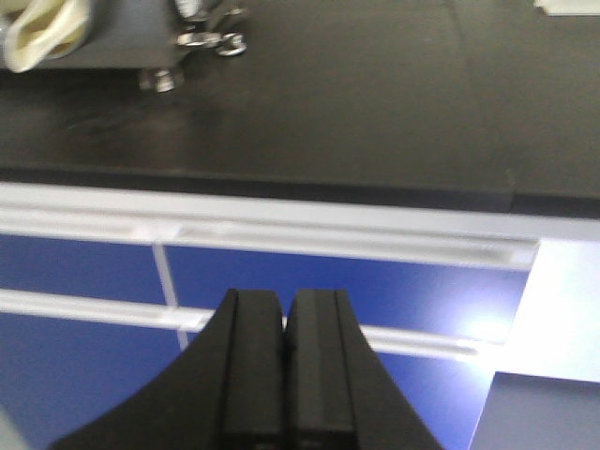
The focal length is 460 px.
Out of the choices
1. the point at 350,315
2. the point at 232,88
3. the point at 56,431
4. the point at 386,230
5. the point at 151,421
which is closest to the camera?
the point at 151,421

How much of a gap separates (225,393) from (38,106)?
592 mm

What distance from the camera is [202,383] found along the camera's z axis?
2.95 inches

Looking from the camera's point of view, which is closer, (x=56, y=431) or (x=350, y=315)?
(x=350, y=315)

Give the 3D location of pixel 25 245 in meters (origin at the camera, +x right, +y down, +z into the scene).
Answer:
(-0.324, 0.050, 0.575)

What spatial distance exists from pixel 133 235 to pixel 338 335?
46.6cm

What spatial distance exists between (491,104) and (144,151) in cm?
37.8

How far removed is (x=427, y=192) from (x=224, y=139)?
0.697 ft

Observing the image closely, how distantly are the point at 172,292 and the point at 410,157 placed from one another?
0.333 meters

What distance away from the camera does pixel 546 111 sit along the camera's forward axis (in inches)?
19.62

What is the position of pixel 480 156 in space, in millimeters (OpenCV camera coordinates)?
(181, -46, 440)

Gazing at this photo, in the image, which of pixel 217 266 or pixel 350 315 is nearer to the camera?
pixel 350 315

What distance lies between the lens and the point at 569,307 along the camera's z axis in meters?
1.137

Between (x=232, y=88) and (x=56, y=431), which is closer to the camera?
(x=232, y=88)

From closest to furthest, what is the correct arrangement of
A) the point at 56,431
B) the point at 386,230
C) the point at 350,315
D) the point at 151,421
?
the point at 151,421 < the point at 350,315 < the point at 386,230 < the point at 56,431

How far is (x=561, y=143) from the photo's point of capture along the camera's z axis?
0.449 meters

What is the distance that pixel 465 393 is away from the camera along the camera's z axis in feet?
1.980

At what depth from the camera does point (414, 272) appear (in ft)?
1.607

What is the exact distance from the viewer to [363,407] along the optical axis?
73mm

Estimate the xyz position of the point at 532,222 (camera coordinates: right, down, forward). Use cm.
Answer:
(21.9, 1.6, 41.9)

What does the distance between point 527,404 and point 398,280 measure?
3.238ft

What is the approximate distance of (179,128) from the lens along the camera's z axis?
1.669ft

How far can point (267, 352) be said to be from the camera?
9.1 cm
